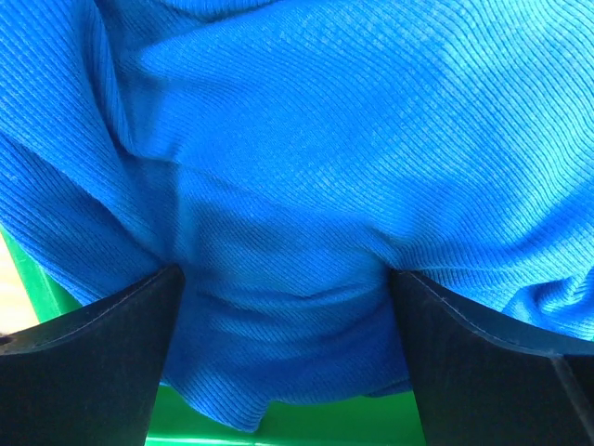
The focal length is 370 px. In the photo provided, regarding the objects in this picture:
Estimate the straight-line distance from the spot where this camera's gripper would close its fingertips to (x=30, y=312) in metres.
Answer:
0.15

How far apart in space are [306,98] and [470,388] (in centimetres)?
7.8

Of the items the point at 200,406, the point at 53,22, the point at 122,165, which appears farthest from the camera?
the point at 200,406

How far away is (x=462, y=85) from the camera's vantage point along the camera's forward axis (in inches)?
3.38

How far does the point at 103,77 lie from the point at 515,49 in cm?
10.3

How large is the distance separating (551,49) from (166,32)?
0.10 metres

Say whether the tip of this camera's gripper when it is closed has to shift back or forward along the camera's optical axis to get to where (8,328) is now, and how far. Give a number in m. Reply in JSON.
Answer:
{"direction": "forward", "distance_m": 0.050}

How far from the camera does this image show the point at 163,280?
0.13 m

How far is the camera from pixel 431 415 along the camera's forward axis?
105mm

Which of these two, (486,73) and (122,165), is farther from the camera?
(122,165)

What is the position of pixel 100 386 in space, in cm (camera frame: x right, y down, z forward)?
(-4.9, 4.0, 8.9)

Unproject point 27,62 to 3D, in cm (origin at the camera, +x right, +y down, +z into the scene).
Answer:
(-6.3, -3.7, 8.3)

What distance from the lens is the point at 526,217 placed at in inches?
3.98

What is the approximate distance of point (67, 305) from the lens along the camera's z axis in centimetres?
13.8

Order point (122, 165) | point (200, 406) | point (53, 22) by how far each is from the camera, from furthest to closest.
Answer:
point (200, 406) → point (122, 165) → point (53, 22)

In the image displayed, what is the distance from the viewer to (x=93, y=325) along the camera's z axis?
0.09m

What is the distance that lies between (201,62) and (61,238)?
6.4 centimetres

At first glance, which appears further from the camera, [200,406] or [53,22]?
[200,406]

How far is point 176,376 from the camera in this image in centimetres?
13.2

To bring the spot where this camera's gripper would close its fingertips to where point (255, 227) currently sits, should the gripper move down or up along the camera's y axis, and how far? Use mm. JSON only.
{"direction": "up", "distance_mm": 19}

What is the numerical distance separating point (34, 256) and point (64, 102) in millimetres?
45

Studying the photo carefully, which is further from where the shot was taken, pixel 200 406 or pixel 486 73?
pixel 200 406

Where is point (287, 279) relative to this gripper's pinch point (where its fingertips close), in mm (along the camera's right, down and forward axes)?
(2, -2, -29)

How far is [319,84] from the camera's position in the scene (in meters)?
0.09

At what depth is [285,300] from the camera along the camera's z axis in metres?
0.13

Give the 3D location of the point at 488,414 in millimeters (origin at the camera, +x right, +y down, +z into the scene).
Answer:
(38, 38, 73)

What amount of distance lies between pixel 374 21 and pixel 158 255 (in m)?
0.10
